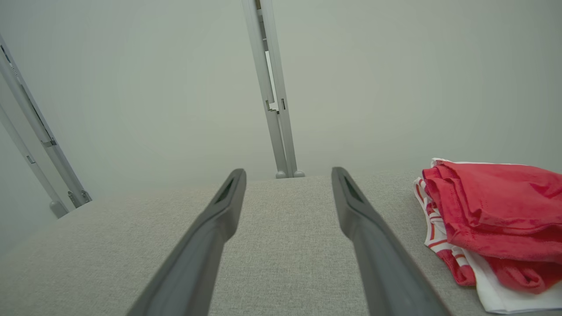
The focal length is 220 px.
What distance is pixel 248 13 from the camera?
0.62 meters

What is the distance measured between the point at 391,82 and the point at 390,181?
365 millimetres

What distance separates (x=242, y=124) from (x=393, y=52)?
0.51 m

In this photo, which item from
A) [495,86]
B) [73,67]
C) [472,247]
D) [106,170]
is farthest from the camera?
[106,170]

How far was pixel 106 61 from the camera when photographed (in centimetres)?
74.8

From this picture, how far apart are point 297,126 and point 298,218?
1.437 ft

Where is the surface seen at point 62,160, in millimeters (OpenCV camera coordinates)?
(-998, 19, 946)

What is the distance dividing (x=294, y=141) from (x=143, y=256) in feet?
1.78

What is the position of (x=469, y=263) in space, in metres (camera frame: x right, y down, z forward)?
(0.189, 0.107, 0.207)

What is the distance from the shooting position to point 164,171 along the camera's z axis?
0.90 meters

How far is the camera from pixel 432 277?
0.22m

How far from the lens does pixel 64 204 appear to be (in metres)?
0.95

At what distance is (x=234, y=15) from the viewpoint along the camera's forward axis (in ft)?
2.07

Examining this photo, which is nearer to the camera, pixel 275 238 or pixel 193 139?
pixel 275 238

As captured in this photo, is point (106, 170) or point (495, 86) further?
point (106, 170)

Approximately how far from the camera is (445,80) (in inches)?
23.53

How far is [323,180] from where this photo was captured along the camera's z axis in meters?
0.46

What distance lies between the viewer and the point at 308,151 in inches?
29.73

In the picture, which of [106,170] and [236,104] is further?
[106,170]

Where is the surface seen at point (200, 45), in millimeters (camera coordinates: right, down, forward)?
(-253, -353, 680)

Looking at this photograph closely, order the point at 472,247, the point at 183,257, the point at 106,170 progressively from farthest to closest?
the point at 106,170 > the point at 472,247 > the point at 183,257

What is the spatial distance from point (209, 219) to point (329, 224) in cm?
26.6

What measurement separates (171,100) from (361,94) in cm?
64.8
